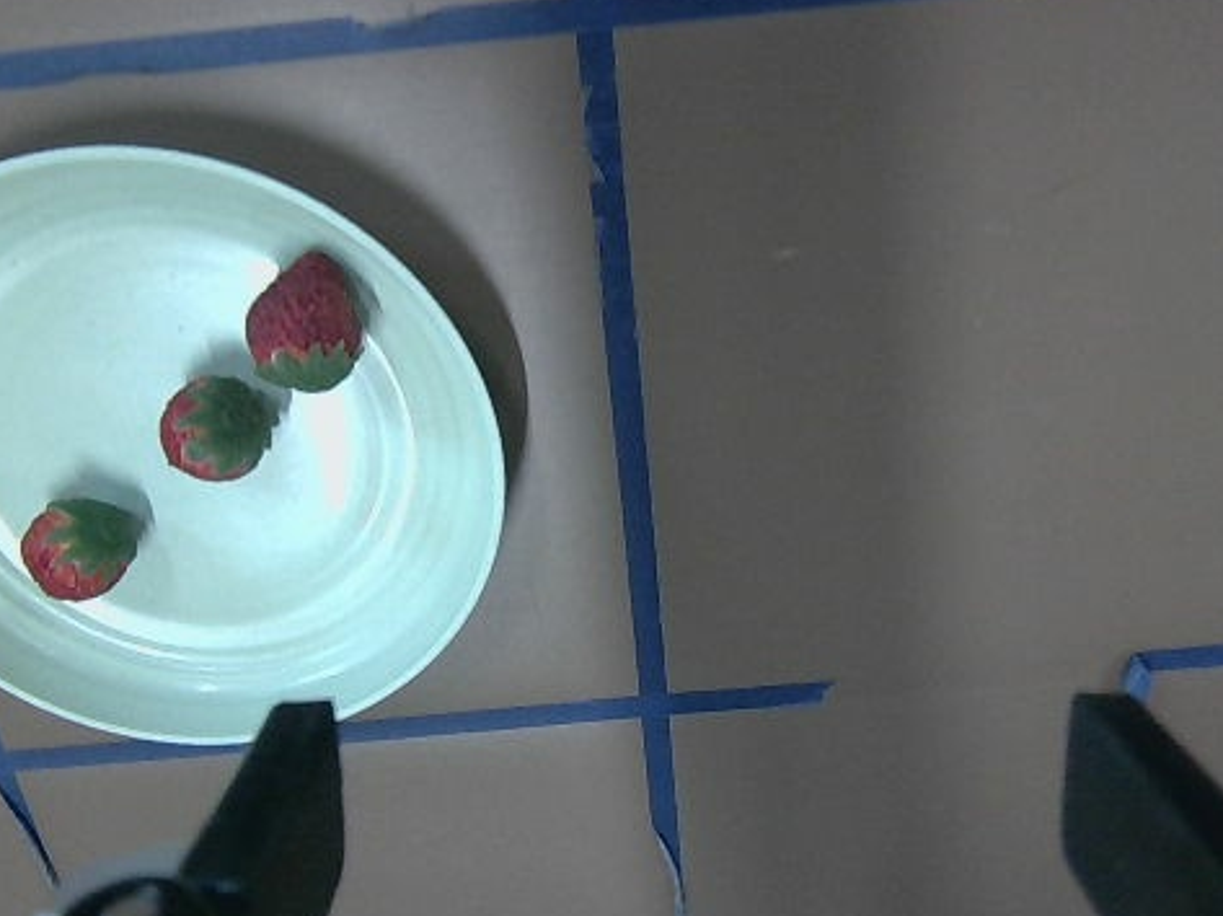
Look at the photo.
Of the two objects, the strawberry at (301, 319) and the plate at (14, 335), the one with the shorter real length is the strawberry.
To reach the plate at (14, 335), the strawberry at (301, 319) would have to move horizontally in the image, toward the left.
